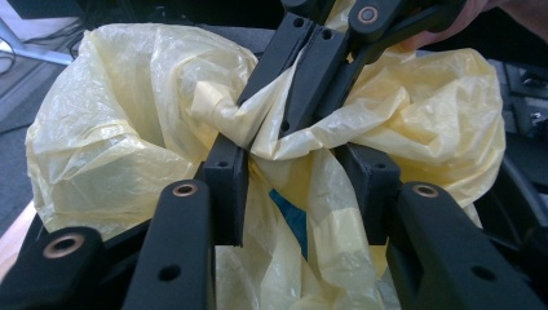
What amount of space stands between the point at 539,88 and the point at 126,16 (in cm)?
227.8

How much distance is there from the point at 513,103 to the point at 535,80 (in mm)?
241

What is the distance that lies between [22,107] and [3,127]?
0.420 feet

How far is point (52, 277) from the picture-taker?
0.049 metres

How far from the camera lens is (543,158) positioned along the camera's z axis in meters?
0.411

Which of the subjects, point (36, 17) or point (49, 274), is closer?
point (49, 274)

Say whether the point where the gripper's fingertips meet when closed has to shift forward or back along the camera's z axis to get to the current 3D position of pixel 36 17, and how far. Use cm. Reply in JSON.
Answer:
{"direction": "forward", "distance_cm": 147.0}

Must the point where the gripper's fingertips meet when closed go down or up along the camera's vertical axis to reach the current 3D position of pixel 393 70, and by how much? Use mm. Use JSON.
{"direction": "up", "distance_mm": 28}

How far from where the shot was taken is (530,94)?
142.0 cm

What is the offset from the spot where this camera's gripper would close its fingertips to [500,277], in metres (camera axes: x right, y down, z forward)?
(0.035, 0.026, -0.059)

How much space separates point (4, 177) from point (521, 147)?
5.565ft

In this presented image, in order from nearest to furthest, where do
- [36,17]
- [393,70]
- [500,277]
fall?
[500,277] → [393,70] → [36,17]

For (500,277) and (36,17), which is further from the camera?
(36,17)

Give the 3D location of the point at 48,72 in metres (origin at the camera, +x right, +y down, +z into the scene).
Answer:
(-1.249, -0.455, 1.540)

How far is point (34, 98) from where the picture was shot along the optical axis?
1430 mm

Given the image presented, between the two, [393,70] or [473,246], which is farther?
[393,70]

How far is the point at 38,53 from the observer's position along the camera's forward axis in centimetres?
159.1

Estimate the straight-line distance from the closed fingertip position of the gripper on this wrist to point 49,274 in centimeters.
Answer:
7.8

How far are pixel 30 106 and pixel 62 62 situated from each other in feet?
1.042

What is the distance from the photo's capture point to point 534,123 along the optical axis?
51.16 inches

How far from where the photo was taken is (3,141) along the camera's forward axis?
4.205ft

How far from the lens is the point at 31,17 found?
1582mm

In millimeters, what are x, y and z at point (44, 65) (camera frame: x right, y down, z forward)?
(-1298, -509, 1575)

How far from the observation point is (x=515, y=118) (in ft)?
4.421

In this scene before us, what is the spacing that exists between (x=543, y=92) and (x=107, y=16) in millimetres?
2419

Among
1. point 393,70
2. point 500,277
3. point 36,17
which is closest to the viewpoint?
point 500,277

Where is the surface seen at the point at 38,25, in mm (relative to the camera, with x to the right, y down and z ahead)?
(-1416, -781, 1673)
